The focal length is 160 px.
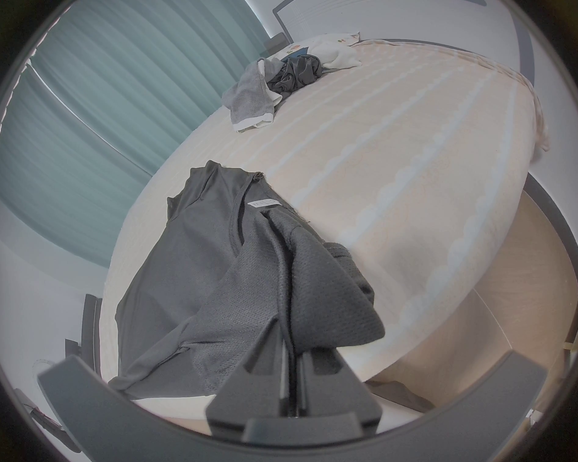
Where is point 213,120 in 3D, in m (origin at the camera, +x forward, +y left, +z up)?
(0.699, 0.409, 0.600)

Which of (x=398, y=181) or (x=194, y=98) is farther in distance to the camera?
(x=194, y=98)

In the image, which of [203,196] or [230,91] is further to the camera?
[230,91]

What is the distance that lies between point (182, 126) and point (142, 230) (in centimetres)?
121.6

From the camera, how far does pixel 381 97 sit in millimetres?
199

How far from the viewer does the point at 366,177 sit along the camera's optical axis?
0.147 m

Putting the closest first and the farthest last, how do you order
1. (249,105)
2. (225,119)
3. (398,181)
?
(398,181)
(249,105)
(225,119)

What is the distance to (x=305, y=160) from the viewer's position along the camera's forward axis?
201 millimetres

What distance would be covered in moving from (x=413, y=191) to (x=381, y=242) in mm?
59

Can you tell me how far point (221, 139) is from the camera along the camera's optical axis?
1.379 feet

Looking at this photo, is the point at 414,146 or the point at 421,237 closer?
the point at 421,237

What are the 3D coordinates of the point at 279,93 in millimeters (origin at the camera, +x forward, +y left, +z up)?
(340, 26, 366)

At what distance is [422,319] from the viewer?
0.080 meters

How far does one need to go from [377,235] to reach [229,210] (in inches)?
6.75

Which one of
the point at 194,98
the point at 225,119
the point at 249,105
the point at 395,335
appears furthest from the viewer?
the point at 194,98

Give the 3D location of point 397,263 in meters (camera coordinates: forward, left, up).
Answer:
(0.103, -0.081, -0.024)

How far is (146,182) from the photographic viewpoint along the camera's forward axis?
3.976ft

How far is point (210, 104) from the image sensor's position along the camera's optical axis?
1091 mm

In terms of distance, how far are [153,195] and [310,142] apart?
2.500ft

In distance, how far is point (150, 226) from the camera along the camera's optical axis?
16.01 inches

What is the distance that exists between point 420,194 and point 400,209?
0.026 m

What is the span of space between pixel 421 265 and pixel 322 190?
11.6 centimetres

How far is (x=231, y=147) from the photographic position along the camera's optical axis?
34.3 centimetres
